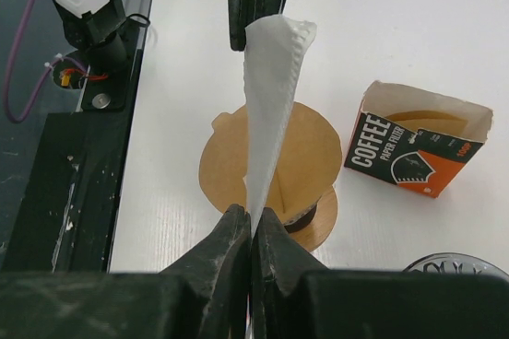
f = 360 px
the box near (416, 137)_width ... 13.3 centimetres
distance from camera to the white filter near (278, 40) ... 10.1 centimetres
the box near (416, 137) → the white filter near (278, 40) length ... 35.1 centimetres
